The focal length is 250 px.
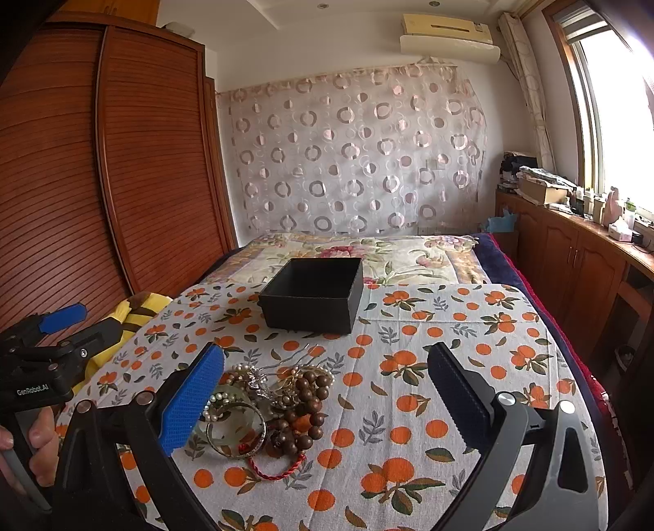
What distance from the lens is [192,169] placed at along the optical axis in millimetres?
1105

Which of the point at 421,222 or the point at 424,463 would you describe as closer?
the point at 424,463

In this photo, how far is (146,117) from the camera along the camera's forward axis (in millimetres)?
728

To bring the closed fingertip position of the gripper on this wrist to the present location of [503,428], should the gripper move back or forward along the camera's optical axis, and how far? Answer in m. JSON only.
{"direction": "back", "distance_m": 0.083}

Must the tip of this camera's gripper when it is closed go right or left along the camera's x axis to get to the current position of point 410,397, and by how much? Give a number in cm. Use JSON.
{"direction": "right", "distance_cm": 8.5}

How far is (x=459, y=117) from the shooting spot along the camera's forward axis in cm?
156.7

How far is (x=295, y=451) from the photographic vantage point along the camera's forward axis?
0.177m

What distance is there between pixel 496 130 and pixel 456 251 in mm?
1408

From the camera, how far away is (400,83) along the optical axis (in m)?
1.560

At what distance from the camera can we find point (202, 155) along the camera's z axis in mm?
1176

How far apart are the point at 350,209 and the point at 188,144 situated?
4.777ft

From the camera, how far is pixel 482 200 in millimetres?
1821

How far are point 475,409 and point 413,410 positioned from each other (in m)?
0.177

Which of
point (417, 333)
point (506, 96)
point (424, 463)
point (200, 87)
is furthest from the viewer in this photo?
point (506, 96)

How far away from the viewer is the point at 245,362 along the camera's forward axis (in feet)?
0.987

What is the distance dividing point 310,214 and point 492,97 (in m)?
2.049

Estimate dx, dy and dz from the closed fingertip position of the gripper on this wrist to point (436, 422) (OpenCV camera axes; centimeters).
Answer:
(10.3, 10.2, 6.2)

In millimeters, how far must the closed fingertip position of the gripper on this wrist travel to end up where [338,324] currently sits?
198

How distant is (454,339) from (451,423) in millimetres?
126

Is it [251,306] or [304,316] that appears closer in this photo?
[304,316]

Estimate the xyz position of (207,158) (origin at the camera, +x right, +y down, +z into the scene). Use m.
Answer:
(-0.672, -0.667, 1.207)

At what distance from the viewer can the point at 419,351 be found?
28.2 cm

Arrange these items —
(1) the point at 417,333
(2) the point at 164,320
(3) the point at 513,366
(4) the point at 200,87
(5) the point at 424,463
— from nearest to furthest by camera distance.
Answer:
1. (5) the point at 424,463
2. (3) the point at 513,366
3. (1) the point at 417,333
4. (2) the point at 164,320
5. (4) the point at 200,87

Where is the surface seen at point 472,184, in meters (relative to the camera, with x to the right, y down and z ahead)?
(1.251, -0.776, 1.788)

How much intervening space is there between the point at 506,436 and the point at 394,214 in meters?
2.199

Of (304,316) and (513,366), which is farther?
(304,316)

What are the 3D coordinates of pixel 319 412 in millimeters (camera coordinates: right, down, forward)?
(-6, 129, 213)
